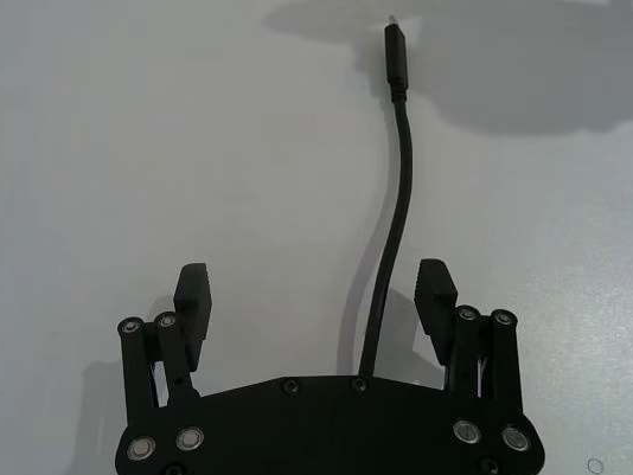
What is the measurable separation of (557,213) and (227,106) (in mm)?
162

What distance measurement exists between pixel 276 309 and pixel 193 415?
85 millimetres

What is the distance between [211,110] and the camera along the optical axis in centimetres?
22.1

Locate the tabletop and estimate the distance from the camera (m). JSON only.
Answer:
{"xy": [63, 140], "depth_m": 0.206}

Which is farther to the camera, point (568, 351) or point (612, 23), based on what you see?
point (612, 23)

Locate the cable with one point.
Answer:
[404,188]

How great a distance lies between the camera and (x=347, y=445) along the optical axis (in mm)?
94

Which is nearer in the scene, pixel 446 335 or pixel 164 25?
pixel 446 335

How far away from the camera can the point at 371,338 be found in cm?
17.5

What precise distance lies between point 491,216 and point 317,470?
0.513 ft

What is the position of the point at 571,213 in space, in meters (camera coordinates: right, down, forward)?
(0.117, -0.011, 0.218)

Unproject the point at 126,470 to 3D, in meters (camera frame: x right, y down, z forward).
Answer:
(-0.037, 0.046, 0.089)

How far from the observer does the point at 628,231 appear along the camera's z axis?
0.217 metres

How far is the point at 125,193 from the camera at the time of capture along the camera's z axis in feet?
0.648

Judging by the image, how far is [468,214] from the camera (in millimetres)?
212

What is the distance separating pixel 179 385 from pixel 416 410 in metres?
0.061

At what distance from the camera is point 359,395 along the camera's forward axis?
0.348ft

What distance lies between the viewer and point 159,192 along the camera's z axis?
19.8cm

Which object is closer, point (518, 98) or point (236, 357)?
point (236, 357)
